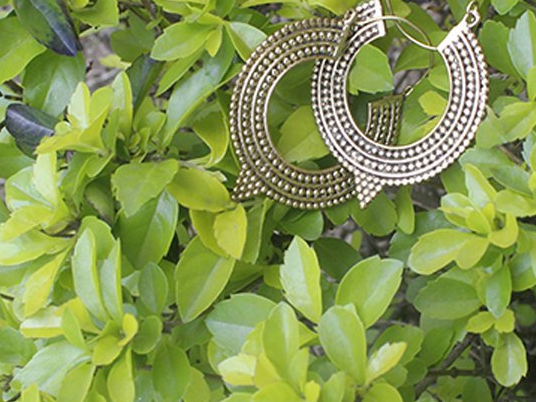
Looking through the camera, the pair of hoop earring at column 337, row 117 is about 42 centimeters away.
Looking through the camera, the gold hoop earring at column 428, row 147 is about 41 centimeters away.
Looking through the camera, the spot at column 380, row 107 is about 44 centimeters away.
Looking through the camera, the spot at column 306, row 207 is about 42 centimeters away.
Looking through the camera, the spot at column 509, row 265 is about 39 centimeters away.
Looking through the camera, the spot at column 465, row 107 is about 41 centimeters away.
